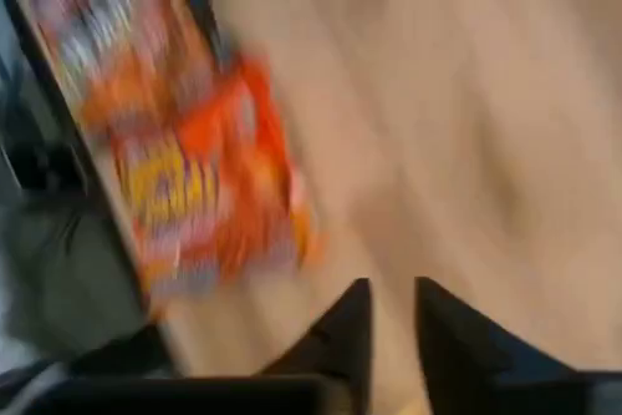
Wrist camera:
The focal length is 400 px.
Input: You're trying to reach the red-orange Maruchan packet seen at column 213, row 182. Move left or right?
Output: Left.
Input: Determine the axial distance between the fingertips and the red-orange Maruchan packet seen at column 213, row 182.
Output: About 11.2 cm.
